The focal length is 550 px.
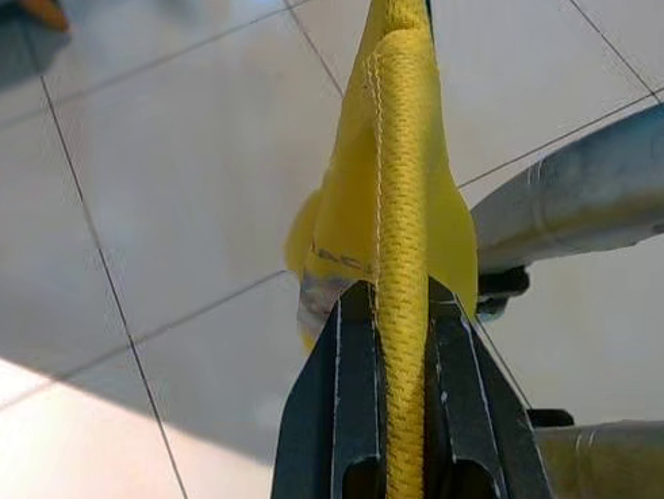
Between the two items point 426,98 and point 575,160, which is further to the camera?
point 575,160

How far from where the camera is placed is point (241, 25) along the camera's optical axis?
1.087 metres

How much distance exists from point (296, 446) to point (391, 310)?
0.024m

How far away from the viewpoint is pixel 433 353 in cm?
7.7

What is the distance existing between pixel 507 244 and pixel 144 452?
65.0cm

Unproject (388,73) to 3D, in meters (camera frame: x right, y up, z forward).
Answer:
(0.011, 0.034, 0.105)

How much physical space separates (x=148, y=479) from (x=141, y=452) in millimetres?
41

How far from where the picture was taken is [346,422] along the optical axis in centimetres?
6.8

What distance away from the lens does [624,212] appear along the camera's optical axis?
0.397 m

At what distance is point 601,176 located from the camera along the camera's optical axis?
402 mm

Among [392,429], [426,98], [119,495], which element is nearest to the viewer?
[392,429]

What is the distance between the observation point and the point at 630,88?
977mm

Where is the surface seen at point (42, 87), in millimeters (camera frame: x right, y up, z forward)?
(-540, 304, 1023)

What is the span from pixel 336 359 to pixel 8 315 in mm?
983

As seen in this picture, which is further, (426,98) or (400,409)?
(426,98)

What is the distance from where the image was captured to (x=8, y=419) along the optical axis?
87.0cm

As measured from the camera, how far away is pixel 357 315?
0.085m

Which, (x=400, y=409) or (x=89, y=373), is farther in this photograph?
(x=89, y=373)

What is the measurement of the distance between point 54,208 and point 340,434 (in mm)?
1009

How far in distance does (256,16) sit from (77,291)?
626 millimetres

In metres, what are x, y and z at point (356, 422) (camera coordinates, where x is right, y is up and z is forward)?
(0.003, -0.021, 0.068)

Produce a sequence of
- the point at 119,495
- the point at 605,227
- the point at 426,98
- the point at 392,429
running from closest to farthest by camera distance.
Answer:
1. the point at 392,429
2. the point at 426,98
3. the point at 605,227
4. the point at 119,495

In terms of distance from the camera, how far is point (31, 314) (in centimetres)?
90.5
